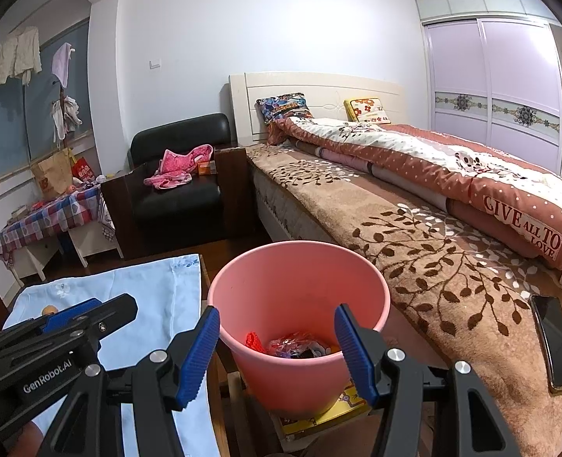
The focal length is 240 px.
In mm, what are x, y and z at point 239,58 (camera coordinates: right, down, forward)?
(-337, -1446, 1627)

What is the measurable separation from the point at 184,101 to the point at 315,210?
1.710m

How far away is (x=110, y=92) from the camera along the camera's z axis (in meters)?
1.345

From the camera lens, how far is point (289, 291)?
1.323 feet

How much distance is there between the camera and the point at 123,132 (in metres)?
1.537

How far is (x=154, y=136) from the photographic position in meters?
1.569

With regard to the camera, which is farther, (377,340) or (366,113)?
(366,113)

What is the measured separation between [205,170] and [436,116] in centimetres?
272.6

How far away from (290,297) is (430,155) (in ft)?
1.542

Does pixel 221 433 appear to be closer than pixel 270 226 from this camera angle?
Yes

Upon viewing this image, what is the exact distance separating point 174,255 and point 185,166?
24.12 inches

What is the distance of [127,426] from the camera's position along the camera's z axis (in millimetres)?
143

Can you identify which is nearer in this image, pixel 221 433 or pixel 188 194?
pixel 221 433

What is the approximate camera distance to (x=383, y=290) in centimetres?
26.8

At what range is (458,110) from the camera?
192.1 centimetres

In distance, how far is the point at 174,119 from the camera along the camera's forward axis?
1702mm

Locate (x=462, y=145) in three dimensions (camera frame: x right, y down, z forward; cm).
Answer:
(119.7, -58.0, 118.2)
